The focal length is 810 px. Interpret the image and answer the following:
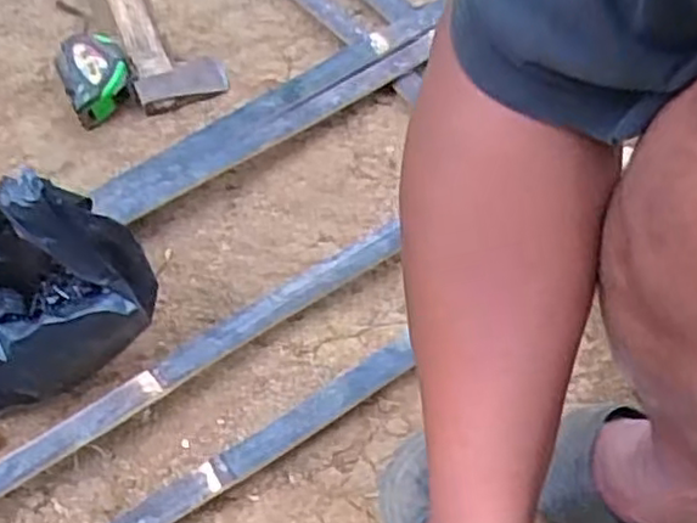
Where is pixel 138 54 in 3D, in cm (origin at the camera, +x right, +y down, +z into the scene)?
(-21.6, -20.8, 84.8)

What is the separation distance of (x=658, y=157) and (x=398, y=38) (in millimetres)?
581

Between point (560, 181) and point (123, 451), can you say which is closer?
point (560, 181)

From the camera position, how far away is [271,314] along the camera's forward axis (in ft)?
2.150

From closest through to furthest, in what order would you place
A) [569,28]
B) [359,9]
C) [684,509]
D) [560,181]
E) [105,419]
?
[569,28] < [560,181] < [684,509] < [105,419] < [359,9]

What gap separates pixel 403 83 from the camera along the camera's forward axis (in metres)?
0.791

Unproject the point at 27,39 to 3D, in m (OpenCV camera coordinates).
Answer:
(-0.334, -0.226, 0.855)

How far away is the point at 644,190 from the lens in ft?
0.906

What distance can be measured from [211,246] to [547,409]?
1.478 feet

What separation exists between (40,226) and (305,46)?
427mm

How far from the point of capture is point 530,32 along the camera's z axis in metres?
0.280

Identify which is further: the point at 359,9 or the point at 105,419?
the point at 359,9

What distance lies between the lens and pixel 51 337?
1.806 ft

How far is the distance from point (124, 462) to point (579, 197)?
44.2 centimetres

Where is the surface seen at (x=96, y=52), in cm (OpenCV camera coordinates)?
(-24.3, -19.6, 79.5)

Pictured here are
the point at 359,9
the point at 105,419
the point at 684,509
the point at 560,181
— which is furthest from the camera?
the point at 359,9

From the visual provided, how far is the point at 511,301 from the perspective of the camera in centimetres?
33.8

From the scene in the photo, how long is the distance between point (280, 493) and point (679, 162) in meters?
0.434

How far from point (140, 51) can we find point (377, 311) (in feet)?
1.252

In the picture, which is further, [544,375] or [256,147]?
[256,147]

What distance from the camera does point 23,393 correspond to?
59.1 cm

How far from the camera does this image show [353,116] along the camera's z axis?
0.795 meters

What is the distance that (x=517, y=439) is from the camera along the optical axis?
1.145 ft
